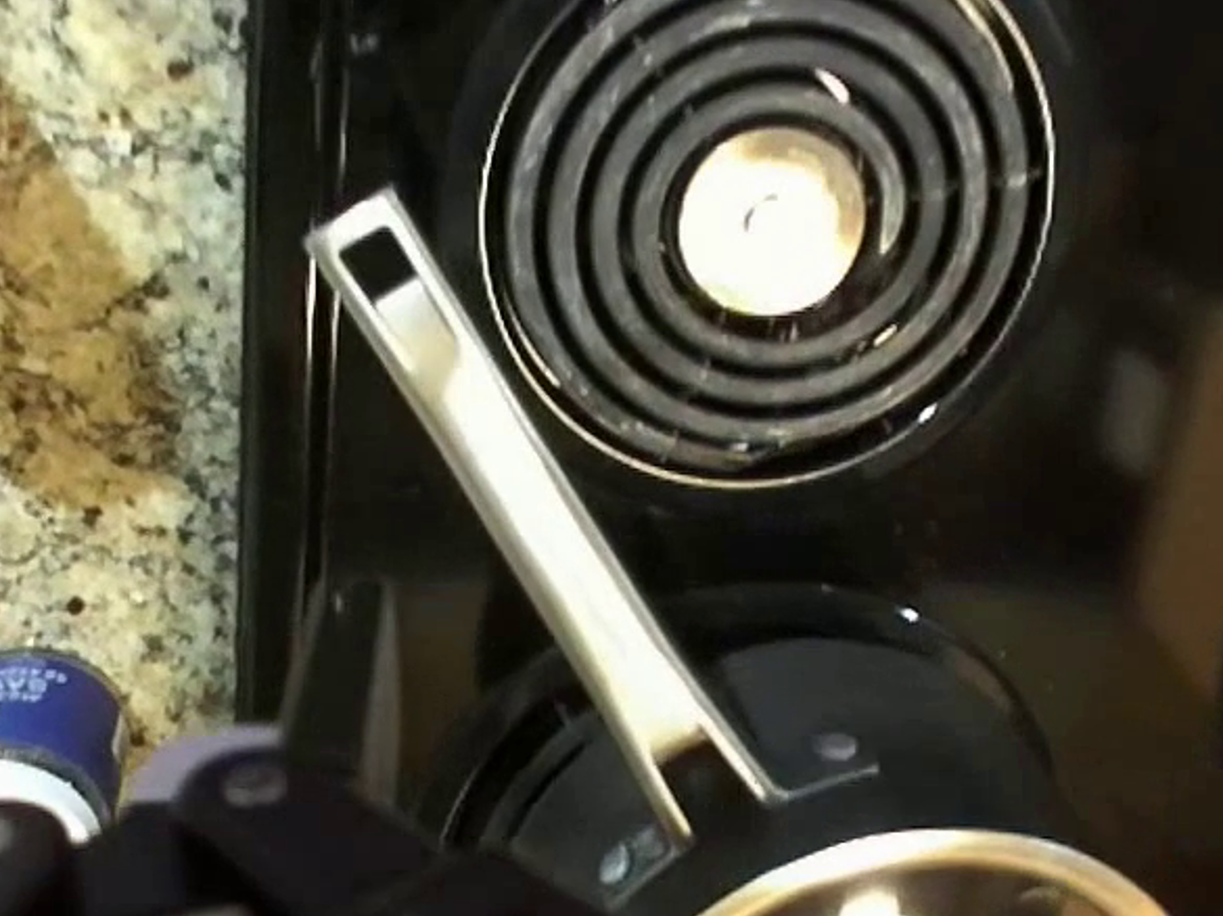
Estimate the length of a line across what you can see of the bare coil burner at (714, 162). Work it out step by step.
Physical size ≈ 15.9 cm
Opposite edges: (532, 53), (1000, 333)
Apparent size = √((1000 − 532)² + (333 − 53)²) = 545 px
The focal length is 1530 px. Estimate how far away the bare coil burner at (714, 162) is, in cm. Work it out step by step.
Depth = focal length × physical size / apparent size = 1530 × 15.9 / 545 = 44.6 cm
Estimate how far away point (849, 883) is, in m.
0.369
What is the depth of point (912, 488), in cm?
48.5
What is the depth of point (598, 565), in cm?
35.4
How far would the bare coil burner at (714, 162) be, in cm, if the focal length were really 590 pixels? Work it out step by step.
Depth = focal length × physical size / apparent size = 590 × 15.9 / 545 = 17.2 cm
